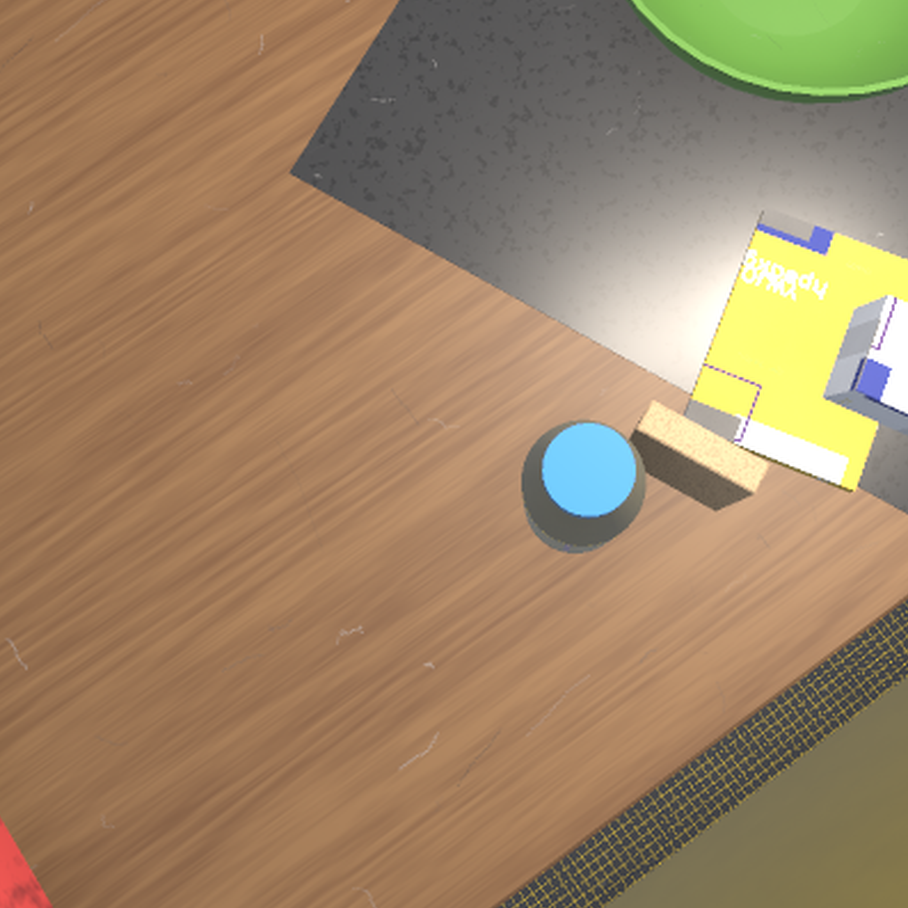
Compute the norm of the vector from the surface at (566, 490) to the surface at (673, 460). Roughly 3 inches
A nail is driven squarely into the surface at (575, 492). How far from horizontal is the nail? Roughly 90°
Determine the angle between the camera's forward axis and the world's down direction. Roughly 8°
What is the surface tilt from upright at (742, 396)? Roughly 90°
